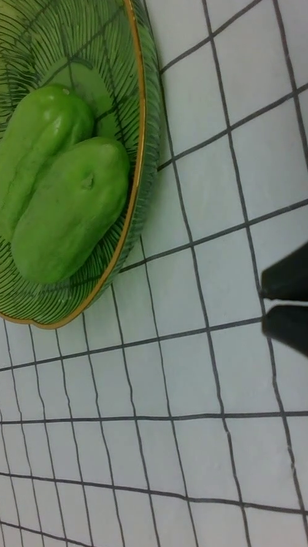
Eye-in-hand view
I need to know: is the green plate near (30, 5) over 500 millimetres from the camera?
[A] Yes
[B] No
[B] No
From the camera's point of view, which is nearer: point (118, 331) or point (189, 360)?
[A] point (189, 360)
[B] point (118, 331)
[A] point (189, 360)
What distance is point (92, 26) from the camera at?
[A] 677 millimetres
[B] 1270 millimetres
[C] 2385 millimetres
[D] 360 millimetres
[D] 360 millimetres
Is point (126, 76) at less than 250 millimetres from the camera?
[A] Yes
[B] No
[B] No
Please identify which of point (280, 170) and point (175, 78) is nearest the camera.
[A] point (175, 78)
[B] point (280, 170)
[B] point (280, 170)
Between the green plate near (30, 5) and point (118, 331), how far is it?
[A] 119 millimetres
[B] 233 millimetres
[B] 233 millimetres
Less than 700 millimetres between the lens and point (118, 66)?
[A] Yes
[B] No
[A] Yes
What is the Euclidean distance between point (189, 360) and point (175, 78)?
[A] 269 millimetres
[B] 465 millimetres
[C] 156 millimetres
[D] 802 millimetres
[C] 156 millimetres
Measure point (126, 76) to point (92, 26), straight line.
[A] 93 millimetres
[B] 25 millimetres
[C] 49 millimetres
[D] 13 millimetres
[C] 49 millimetres
